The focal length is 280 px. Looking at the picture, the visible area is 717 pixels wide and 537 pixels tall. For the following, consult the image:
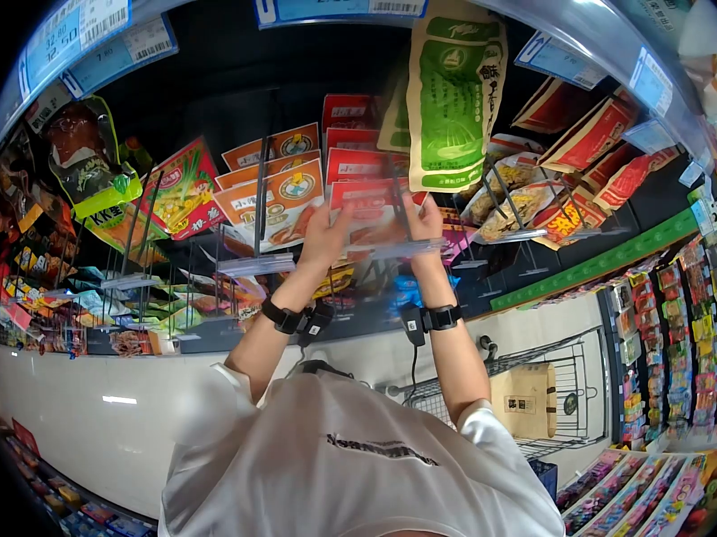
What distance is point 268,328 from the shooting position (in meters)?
0.368

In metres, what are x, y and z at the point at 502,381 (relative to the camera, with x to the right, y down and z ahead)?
(0.641, 0.516, 1.046)

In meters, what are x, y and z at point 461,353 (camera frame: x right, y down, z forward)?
(0.157, 0.132, 0.389)

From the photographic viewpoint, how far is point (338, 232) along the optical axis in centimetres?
38.4

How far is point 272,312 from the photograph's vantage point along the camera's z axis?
0.376m

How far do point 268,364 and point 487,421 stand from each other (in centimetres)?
33.4

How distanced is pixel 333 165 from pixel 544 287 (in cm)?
73.7

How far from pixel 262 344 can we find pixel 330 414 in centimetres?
13.4

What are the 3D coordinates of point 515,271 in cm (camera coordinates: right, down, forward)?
(59.8, 1.1, 92.9)

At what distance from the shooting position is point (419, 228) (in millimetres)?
418

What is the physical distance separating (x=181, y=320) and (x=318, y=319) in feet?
2.789

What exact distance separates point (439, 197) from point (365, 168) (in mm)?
366

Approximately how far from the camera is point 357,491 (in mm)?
176

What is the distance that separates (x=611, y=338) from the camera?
5.362ft

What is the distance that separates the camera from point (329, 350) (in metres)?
1.450

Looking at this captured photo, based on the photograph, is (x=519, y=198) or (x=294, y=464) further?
(x=519, y=198)

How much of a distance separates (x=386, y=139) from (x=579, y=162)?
329 mm

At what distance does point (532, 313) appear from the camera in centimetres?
167.3

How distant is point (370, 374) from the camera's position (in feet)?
4.588
